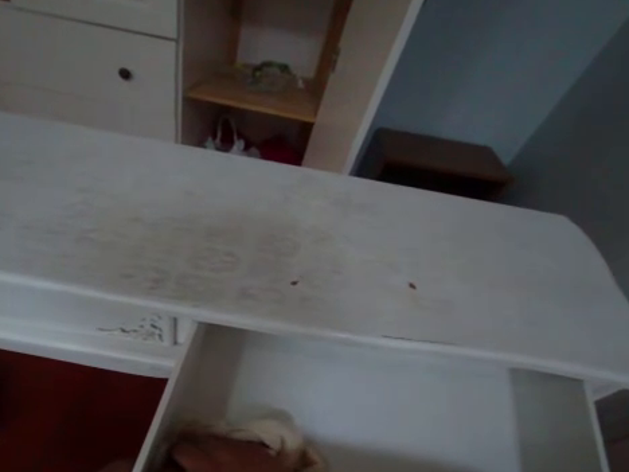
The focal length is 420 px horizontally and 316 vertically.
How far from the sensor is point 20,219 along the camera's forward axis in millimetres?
409

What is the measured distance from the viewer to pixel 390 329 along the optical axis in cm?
37.6

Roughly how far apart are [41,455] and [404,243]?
96.3 cm

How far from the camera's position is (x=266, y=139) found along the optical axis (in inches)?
69.82

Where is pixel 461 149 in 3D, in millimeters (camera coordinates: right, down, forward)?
(573, -420, 1987)

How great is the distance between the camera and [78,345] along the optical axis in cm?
42.4

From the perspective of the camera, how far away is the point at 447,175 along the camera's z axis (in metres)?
1.797

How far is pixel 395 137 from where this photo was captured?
1960mm

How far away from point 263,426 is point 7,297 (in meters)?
0.303

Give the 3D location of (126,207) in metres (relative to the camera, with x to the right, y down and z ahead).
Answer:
(-0.208, -0.041, 0.472)

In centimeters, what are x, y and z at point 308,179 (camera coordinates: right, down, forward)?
(-1.3, -9.3, 63.2)

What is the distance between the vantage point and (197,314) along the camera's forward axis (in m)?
0.342

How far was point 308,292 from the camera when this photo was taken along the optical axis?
0.396 metres

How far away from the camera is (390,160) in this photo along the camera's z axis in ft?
5.937
